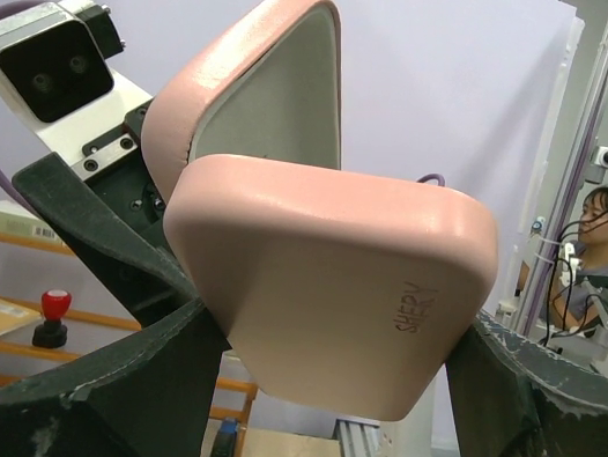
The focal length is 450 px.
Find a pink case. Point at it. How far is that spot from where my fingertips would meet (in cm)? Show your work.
Where the fingertips would meet: pixel (334, 299), depth ≈ 14.8 cm
Pink case: pixel (342, 280), depth ≈ 9.8 cm
Ahead = object depth - fingertip depth = 9.8 - 14.8 = -5.0 cm
Right of the fingertips ≈ 0.4 cm
Down from the fingertips ≈ -1.2 cm
Total distance = √(ahead² + right² + down²) = √((-5.0)² + 0.4² + (-1.2)²) = 5.2 cm
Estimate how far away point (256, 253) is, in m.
0.096
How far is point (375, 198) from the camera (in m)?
0.089
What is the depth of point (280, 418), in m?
0.855
